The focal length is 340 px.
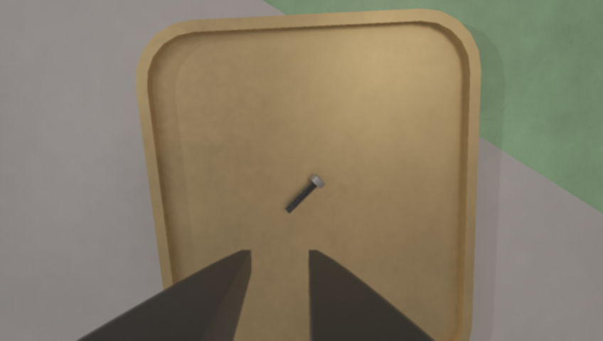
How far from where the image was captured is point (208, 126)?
24.4 centimetres

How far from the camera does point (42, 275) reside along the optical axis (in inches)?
10.27

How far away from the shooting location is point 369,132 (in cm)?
24.9

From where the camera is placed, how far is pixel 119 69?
238 millimetres

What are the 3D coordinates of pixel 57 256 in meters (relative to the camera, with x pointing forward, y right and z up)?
(0.259, -0.187, -0.066)

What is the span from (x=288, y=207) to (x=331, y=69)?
0.343 ft

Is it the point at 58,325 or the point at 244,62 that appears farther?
the point at 58,325

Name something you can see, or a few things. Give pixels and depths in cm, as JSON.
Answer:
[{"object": "tray", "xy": [333, 122], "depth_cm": 24.7}, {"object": "bolt", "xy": [305, 192], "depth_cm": 24.8}]

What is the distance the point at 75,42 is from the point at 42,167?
94mm

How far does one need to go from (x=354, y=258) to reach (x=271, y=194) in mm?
84

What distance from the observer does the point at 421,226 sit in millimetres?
264

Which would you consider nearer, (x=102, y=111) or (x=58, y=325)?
(x=102, y=111)

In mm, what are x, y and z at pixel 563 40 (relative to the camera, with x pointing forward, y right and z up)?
(247, 192, 95)

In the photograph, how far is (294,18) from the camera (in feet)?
0.74

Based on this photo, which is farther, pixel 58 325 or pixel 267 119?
pixel 58 325

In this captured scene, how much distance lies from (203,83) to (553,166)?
0.896ft

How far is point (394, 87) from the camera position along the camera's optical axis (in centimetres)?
24.4

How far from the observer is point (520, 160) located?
0.858 feet
